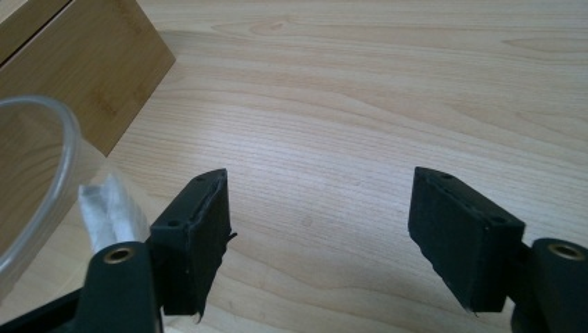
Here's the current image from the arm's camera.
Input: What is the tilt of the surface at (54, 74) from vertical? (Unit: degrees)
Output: approx. 1°
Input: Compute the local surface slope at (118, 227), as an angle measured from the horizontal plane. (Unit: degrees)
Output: approx. 10°
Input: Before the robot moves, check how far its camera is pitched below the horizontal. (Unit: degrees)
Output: approx. 57°
